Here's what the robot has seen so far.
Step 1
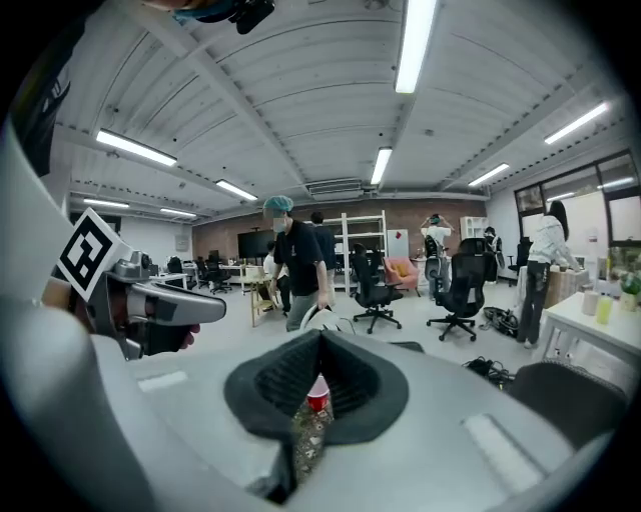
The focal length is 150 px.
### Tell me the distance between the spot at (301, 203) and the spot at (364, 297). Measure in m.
3.63 m

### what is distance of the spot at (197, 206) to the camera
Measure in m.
4.28 m

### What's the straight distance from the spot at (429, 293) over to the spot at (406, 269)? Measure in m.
0.74 m

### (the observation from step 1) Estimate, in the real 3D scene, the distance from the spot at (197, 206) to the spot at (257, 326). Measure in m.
4.89 m

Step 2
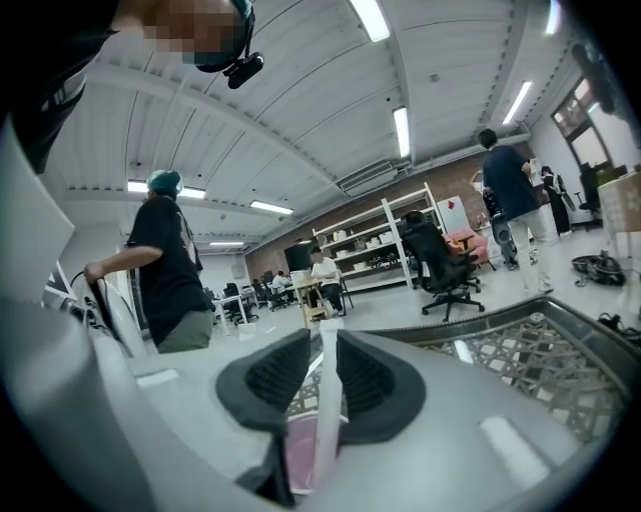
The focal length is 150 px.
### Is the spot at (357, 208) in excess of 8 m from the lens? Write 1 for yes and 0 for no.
0

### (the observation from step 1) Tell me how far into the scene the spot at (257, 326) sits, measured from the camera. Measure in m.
2.11 m

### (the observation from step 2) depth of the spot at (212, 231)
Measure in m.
4.23 m

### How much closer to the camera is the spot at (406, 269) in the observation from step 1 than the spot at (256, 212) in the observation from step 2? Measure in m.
0.75 m

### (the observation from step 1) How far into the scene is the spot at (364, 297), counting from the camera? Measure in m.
1.86 m

